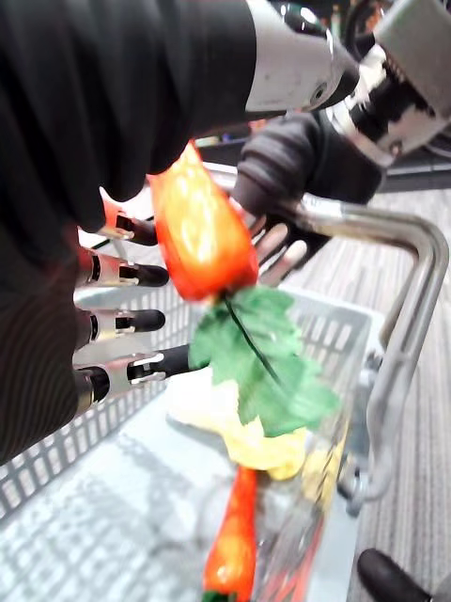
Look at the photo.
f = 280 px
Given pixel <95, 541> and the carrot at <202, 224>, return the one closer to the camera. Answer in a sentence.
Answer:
That's the carrot at <202, 224>.
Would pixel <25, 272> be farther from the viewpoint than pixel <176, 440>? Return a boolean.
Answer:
false
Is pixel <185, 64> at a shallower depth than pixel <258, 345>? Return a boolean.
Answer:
true
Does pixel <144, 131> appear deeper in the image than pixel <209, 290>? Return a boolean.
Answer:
false
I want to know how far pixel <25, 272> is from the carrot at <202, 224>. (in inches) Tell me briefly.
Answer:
approx 3.6 inches
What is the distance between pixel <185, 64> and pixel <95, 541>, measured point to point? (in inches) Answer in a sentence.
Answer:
That's roughly 13.7 inches.
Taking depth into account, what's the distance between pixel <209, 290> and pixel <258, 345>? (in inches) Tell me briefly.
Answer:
1.5 inches
